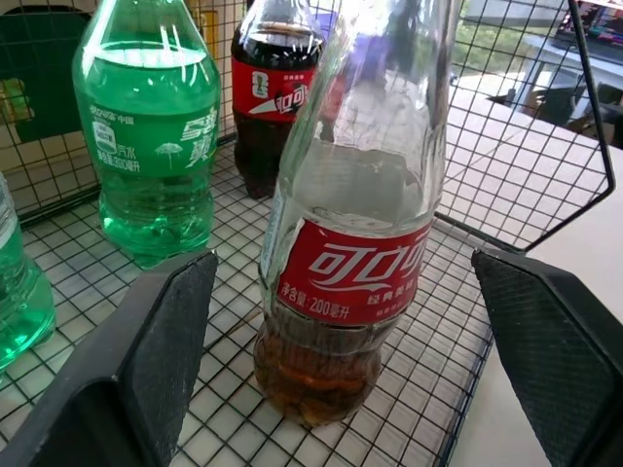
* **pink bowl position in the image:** Not in frame.
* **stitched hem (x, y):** Not found.
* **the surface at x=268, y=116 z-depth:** 240 mm.
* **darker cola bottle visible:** Y.
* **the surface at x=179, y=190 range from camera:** 192 mm.
